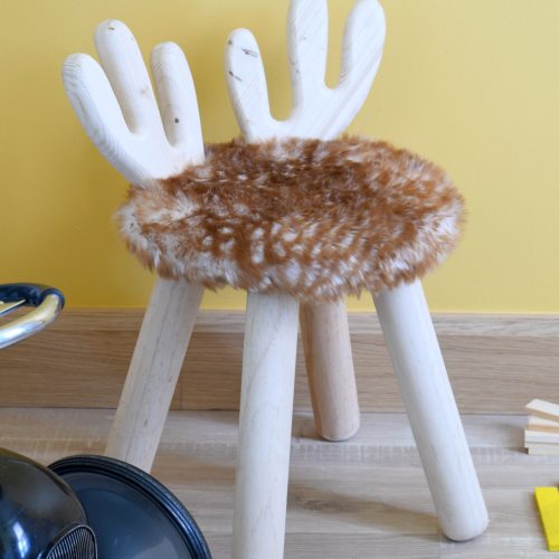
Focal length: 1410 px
Depth ordering question: the wooden stool leg at <432, 410> in front of the spot at pixel <255, 5> relative to the camera? (Y/N)
Y

How far away from the viewer does the furry seat cushion sit (feet)?
roughly 4.0ft

Under 8.9ft from the camera, the spot at pixel <493, 94>? (Y/N)
Y

Give me the range from the camera to the spot at pixel <3, 95>. Measure in feet.
roughly 5.3ft

